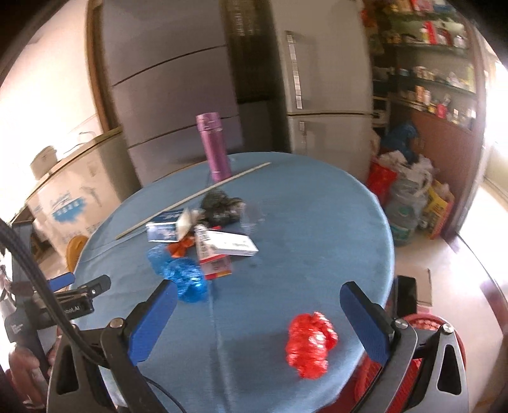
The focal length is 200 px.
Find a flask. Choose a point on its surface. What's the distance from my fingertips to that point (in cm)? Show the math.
Where the fingertips would meet: pixel (258, 277), depth ≈ 12.9 cm
Flask: pixel (214, 148), depth ≈ 55.3 cm
Ahead = object depth - fingertip depth = 55.3 - 12.9 = 42.4 cm
Right of the fingertips ≈ -13.0 cm
Down from the fingertips ≈ -26.4 cm
Distance = √(ahead² + right² + down²) = √(42.4² + (-13.0)² + (-26.4)²) = 51.6 cm
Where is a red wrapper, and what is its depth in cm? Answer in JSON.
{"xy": [311, 344], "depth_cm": 17.7}
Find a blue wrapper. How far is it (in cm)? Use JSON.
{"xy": [185, 279], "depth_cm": 26.7}
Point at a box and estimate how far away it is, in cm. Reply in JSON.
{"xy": [222, 251], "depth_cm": 28.0}
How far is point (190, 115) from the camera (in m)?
0.736
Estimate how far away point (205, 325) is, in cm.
25.8
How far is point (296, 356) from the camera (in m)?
0.174
